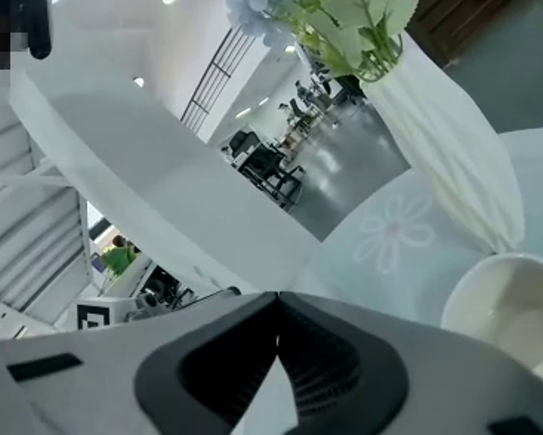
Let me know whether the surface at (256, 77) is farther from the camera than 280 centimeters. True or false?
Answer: true
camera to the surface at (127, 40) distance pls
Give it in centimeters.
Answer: Estimated at 340.3 centimeters.
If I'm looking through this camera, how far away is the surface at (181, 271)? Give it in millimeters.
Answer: Its depth is about 524 millimeters.
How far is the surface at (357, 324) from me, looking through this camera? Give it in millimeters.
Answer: Around 82 millimeters.
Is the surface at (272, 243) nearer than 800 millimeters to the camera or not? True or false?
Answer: true
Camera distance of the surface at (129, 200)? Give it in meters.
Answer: About 0.411 meters.
